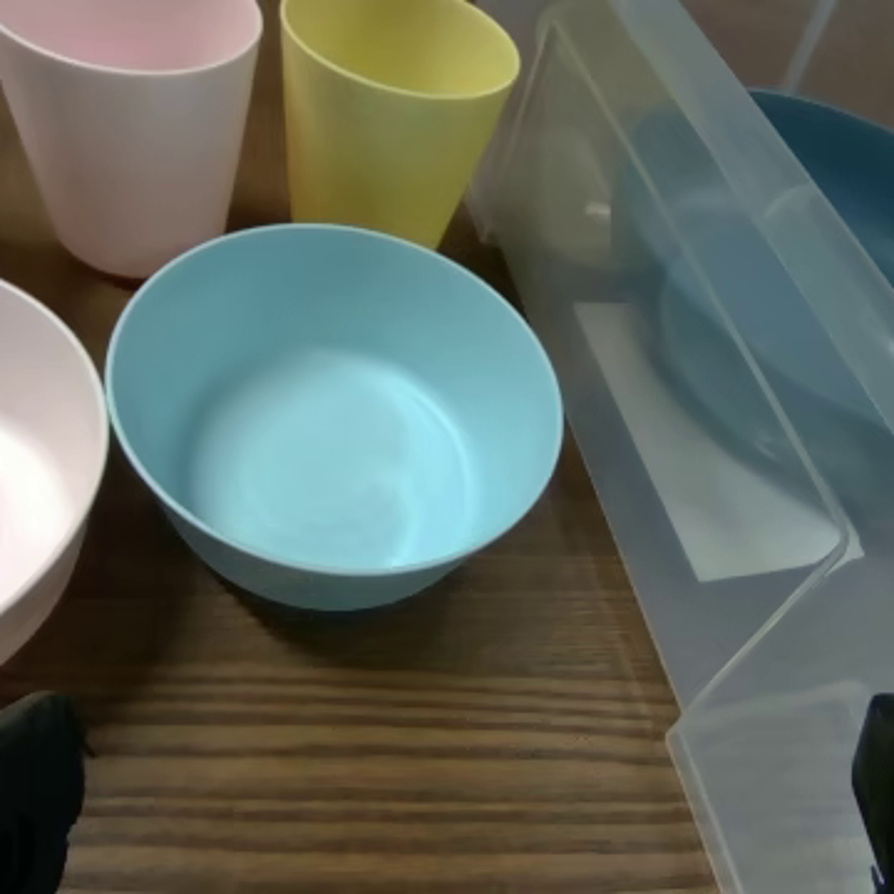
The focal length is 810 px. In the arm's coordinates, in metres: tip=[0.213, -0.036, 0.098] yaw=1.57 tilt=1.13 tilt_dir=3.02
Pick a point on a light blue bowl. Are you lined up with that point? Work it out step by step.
Light blue bowl: at (336, 393)
Where the gripper would land if lowered straight down: (341, 891)
Gap right in the image ≈ -0.017 m
Gap up in the image ≈ 0.144 m
Image right, in the arm's axes = (cos(yaw), sin(yaw)) = (cos(1.57), sin(1.57)) = (0.001, 1.000)
Image up, in the arm's axes = (-sin(yaw), cos(yaw)) = (-1.000, 0.001)
Move = gap right * image right + gap up * image up = -0.017 * (0.001, 1.000) + 0.144 * (-1.000, 0.001) = (-0.144, -0.017) m
New position = tip + move = (0.213, -0.036) + (-0.144, -0.017) = (0.069, -0.053) m
Distance to move = sqrt((-0.144)^2 + (-0.017)^2) = 0.145 m
Lined up (within 0.02 m)? 0.145 >= 0.02, so no
